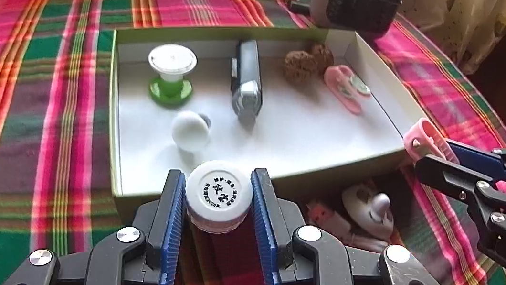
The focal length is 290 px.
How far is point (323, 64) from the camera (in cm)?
26.0
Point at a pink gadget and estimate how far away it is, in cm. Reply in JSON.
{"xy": [346, 86], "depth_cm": 24.1}
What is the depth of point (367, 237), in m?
0.149
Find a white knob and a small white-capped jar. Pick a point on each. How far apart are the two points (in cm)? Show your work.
White knob: at (190, 131), depth ≈ 17.8 cm
Small white-capped jar: at (218, 193), depth ≈ 10.8 cm
Offset across the image ≈ 2.4 cm
Depth offset = 17.8 − 10.8 = 7.0 cm
Distance = √(offset across the image² + depth offset²) = √(2.4² + 7.0²) = 7.4 cm
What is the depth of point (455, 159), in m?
0.141
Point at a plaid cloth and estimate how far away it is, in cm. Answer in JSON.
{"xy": [3, 136], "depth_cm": 17.4}
